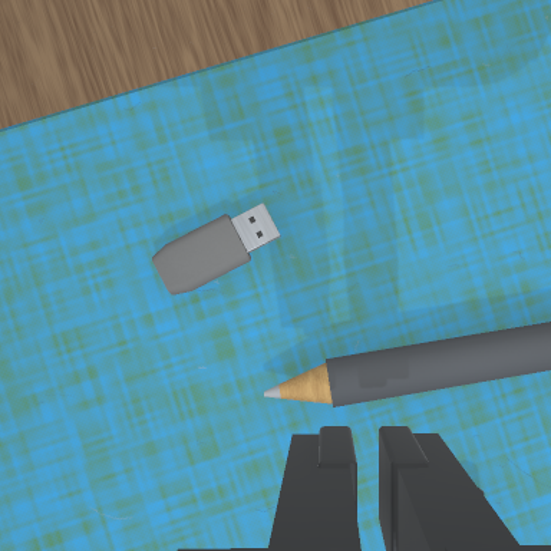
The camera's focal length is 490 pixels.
What's the end-effector-frame vertical offset between the gripper's line and the marker located at (448, 363)? A rough figure will do.
Estimate: 2 cm up.
What's the end-effector-frame vertical offset between the gripper's line and the USB stick? A rough figure will do.
Estimate: 6 cm up.
What's the end-effector-frame vertical offset between the gripper's line and the spot at (165, 359)? A rough figure will do.
Estimate: 2 cm up.
What's the end-effector-frame vertical offset between the gripper's line and the spot at (313, 147)? A rough figure will do.
Estimate: 9 cm up.
How far in the gripper's pointing direction does the marker located at (448, 363) lie beyond the fingertips? A rough figure will do.
Still 3 cm.
What depth does the camera see the USB stick at? A rough figure will do.
Approximately 16 cm.
